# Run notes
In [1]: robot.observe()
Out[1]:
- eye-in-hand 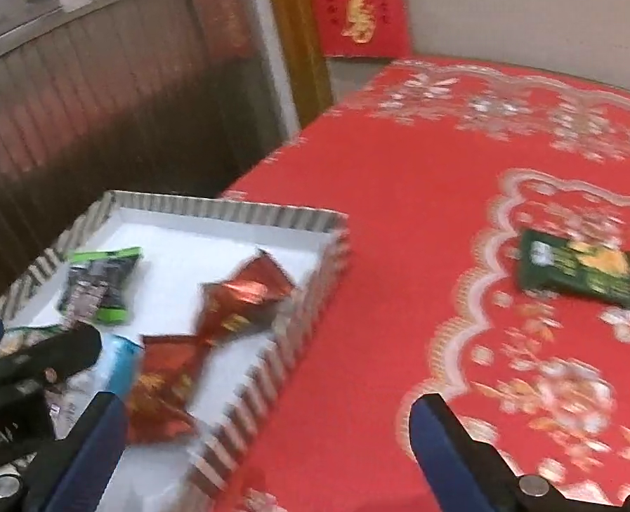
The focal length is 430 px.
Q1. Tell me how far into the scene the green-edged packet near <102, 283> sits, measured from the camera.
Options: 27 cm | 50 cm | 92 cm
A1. 27 cm

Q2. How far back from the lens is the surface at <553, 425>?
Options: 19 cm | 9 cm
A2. 19 cm

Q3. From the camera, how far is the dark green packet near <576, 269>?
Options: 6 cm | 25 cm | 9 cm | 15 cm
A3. 25 cm

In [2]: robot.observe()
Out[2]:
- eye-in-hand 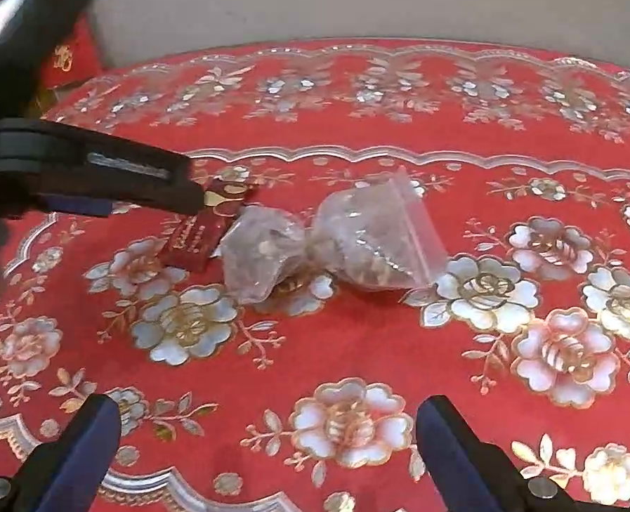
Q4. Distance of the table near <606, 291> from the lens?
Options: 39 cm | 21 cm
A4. 21 cm

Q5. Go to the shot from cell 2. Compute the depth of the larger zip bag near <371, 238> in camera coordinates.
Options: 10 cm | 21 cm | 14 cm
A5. 21 cm

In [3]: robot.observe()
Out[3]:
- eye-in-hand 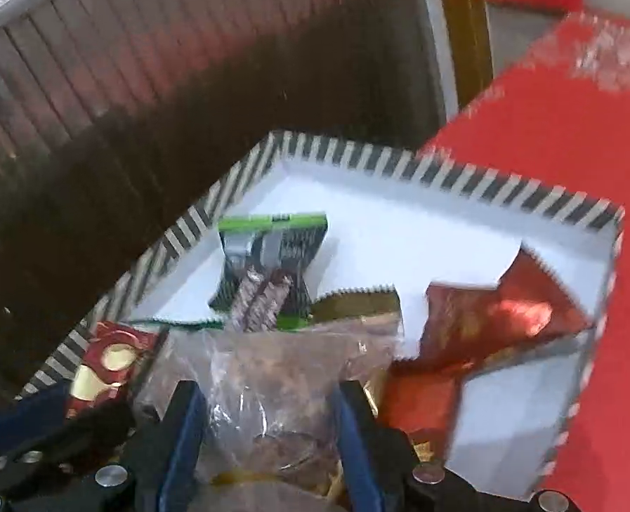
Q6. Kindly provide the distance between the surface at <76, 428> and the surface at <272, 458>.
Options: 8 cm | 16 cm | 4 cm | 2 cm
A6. 8 cm

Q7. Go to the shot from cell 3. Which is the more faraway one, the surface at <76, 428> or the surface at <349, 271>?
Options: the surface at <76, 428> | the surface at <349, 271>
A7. the surface at <349, 271>

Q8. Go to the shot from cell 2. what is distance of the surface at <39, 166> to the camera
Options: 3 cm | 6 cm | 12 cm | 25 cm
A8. 12 cm

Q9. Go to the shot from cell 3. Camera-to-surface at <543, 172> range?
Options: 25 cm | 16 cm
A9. 25 cm

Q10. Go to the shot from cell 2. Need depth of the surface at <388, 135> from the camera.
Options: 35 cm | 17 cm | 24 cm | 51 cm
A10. 35 cm

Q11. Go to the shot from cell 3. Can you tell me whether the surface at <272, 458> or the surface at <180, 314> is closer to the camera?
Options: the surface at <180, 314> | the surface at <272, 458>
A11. the surface at <272, 458>

